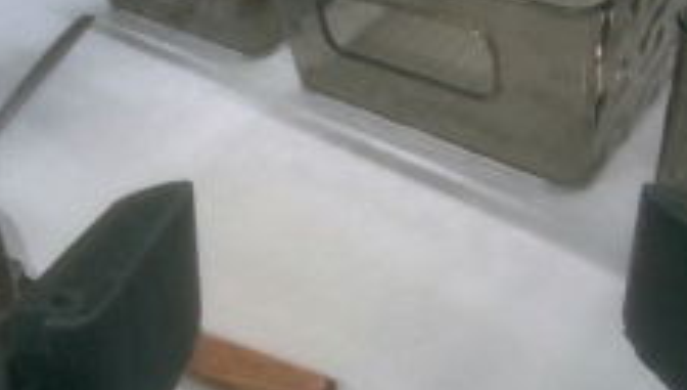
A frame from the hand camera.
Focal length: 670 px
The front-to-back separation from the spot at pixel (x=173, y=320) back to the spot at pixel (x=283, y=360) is 12.3 cm.
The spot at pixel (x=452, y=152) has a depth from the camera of 27.4 cm.
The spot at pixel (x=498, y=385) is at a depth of 20.0 cm.
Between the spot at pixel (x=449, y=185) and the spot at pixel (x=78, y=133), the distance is 19.3 cm.
